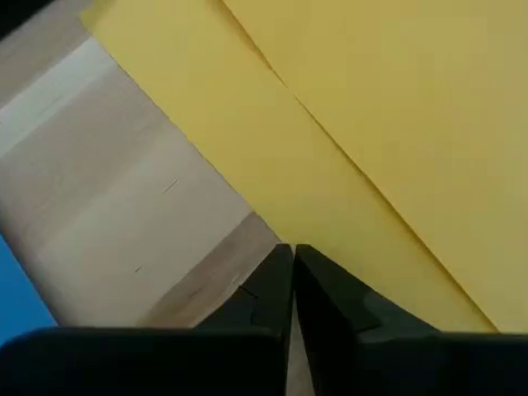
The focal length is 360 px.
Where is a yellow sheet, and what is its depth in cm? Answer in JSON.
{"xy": [176, 42], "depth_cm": 14.2}
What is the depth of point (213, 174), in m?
0.122
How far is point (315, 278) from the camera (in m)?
0.081
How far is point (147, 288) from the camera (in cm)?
11.2
